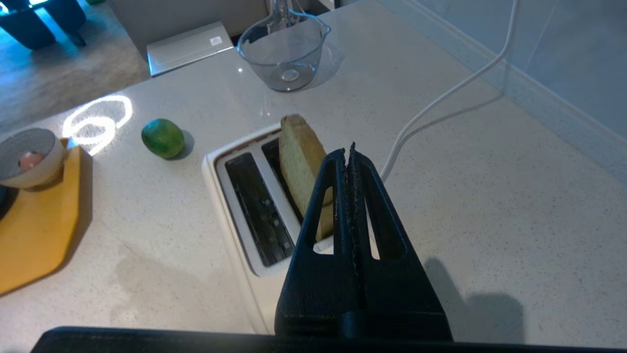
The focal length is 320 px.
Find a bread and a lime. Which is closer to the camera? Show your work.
Bread: pixel (301, 164), depth ≈ 25.1 cm
Lime: pixel (162, 137), depth ≈ 52.8 cm
Compare the depths: 25.1 < 52.8
Closer to the camera: bread
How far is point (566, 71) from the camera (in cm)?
43.9
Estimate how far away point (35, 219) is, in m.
0.528
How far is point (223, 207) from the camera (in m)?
0.298
